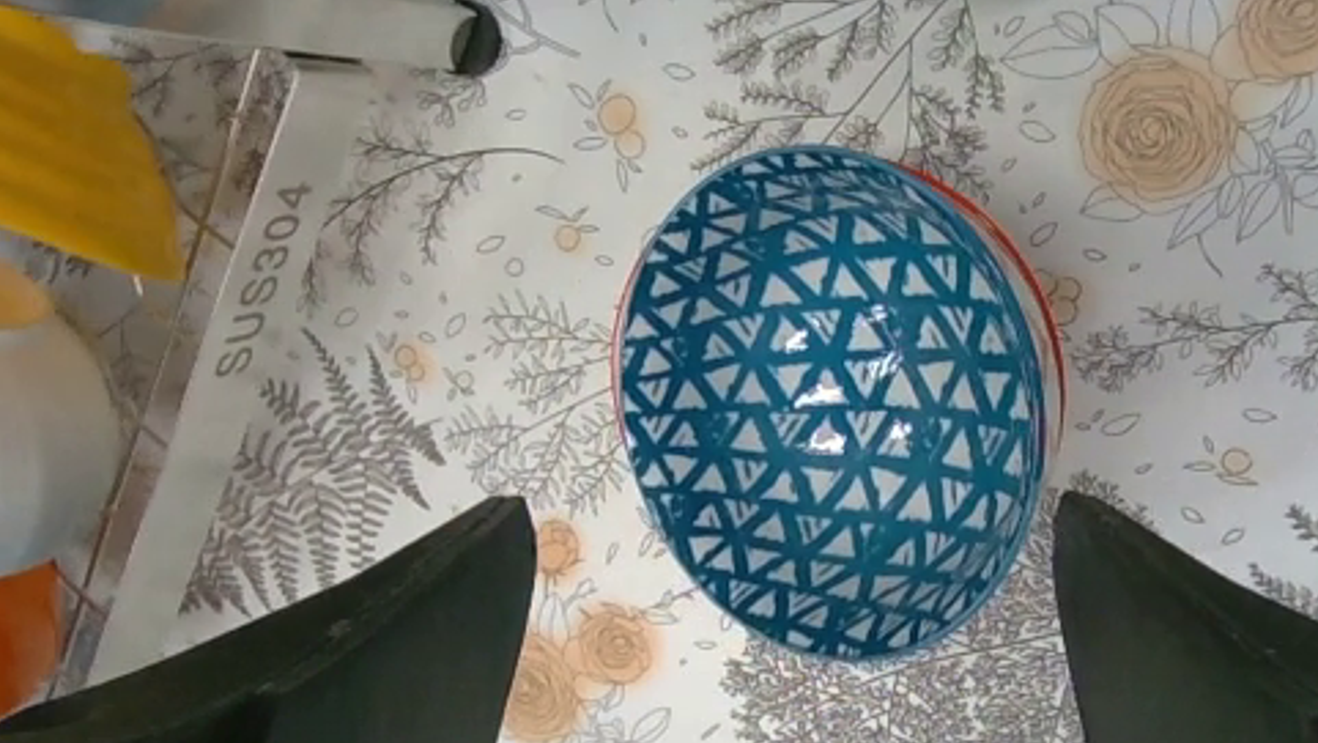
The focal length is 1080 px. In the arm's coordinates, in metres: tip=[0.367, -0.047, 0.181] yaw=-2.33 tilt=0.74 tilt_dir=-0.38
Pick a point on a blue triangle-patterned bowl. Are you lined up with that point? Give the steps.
Blue triangle-patterned bowl: pixel (839, 374)
Going straight down, the gripper lands at: (916, 401)
Error right in the picture ≈ -0.018 m
Error up in the picture ≈ 0.003 m
Picture right, in the arm's axes = (cos(yaw), sin(yaw)) = (cos(-2.33), sin(-2.33)) = (-0.688, -0.725)
Picture up, in the arm's axes = (-sin(yaw), cos(yaw)) = (0.725, -0.688)
Move = error right * picture right + error up * picture up = -0.018 * (-0.688, -0.725) + 0.003 * (0.725, -0.688) = (0.015, 0.011) m
Target = tip + move = (0.367, -0.047) + (0.015, 0.011) = (0.382, -0.036) m
Length of the move = sqrt(0.015^2 + 0.011^2) = 0.019 m
Lined up (within 0.02 m)? 0.019 < 0.02, so yes
